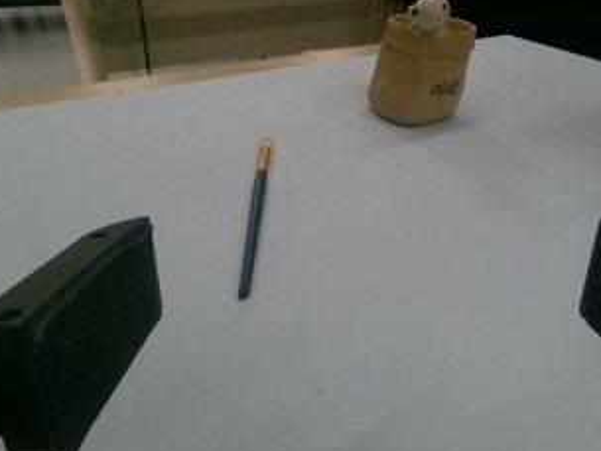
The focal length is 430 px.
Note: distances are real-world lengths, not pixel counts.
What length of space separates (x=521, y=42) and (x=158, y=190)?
1.989 feet

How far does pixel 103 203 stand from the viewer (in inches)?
10.20

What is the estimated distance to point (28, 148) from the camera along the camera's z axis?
309 millimetres

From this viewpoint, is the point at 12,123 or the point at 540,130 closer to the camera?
the point at 12,123

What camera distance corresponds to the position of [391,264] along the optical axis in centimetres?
22.4

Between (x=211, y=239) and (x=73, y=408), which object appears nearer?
(x=73, y=408)

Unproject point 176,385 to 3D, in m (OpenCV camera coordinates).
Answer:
(-0.047, 0.061, 0.167)

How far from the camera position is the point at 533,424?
0.512 feet

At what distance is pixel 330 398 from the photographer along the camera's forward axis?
0.536ft

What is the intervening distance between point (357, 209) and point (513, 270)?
9.5cm

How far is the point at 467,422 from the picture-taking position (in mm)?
156

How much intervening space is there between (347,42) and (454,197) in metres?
1.771

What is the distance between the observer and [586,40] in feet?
3.431

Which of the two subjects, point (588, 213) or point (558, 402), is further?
point (588, 213)

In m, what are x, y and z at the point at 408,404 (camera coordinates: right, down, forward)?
(0.042, 0.069, 0.162)

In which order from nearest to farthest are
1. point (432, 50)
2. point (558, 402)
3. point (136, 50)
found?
point (558, 402), point (432, 50), point (136, 50)

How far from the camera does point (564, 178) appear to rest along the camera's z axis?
305mm

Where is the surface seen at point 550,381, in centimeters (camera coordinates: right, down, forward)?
(10.4, 6.5, 17.1)

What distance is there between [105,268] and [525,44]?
710 millimetres

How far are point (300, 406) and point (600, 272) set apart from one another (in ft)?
0.378

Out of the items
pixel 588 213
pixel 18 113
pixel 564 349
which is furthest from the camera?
pixel 18 113

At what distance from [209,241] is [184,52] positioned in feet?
4.941

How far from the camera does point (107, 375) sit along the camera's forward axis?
72 millimetres
